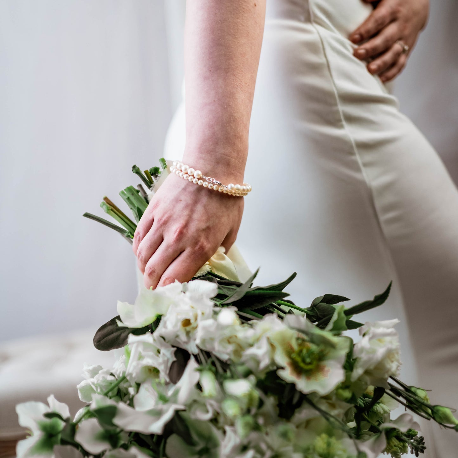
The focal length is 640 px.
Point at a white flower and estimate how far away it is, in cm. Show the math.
Location: (157, 403)
Opposite edges: (121, 427), (197, 376)
Span in the image = √((197 - 121)² + (427 - 376)²) = 92 px
Physical span ≈ 6.0 cm
Depth = focal length · physical span / span in the image = 640 · 6.0 / 92 = 41.7 cm
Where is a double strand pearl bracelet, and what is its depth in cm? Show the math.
Location: (208, 180)
Opposite edges: (170, 166), (247, 194)
Span in the image = √((247 - 170)² + (194 - 166)²) = 82 px
Physical span ≈ 7.6 cm
Depth = focal length · physical span / span in the image = 640 · 7.6 / 82 = 59.3 cm
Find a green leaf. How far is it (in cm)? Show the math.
Location: (115, 335)
Opposite edges: (93, 340), (148, 326)
Span in the image = √((148 - 93)² + (340 - 326)²) = 57 px
Physical span ≈ 4.4 cm
Depth = focal length · physical span / span in the image = 640 · 4.4 / 57 = 49.4 cm
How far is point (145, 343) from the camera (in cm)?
44.8
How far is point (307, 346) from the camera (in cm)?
42.1
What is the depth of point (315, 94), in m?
0.758
